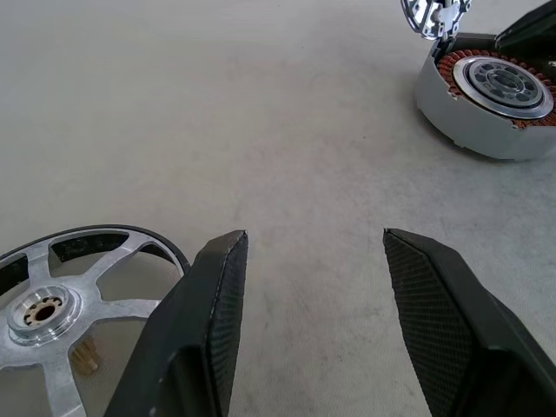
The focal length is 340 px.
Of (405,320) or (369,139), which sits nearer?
(405,320)

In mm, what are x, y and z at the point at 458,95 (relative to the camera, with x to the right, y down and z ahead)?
(98, -59, 180)

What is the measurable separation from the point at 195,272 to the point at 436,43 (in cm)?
20.7

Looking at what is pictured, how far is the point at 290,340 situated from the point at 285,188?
0.237 feet

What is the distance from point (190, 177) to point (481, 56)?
18.9 centimetres

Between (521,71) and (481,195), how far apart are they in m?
0.08

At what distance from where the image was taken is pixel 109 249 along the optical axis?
136 millimetres

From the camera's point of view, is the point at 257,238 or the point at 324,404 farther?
the point at 257,238

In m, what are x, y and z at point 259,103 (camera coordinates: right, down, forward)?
(-0.009, -0.061, 0.202)

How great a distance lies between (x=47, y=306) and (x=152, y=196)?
6.8 centimetres

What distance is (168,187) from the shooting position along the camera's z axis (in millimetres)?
163

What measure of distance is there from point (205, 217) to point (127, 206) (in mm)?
36

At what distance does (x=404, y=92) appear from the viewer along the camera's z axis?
0.22m

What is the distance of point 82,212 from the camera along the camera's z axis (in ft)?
0.49

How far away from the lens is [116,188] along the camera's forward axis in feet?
0.52

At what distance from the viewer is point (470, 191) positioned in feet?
0.59

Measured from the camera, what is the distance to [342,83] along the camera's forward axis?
22.2cm

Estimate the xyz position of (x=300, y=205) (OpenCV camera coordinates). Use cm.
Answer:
(1.2, -0.1, 16.5)

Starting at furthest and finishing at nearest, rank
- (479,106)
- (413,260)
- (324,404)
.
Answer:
(479,106)
(324,404)
(413,260)

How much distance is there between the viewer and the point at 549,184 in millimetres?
185

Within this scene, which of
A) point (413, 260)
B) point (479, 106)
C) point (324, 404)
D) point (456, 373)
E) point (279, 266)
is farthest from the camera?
point (479, 106)

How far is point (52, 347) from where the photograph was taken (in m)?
0.09

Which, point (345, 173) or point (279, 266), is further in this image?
point (345, 173)
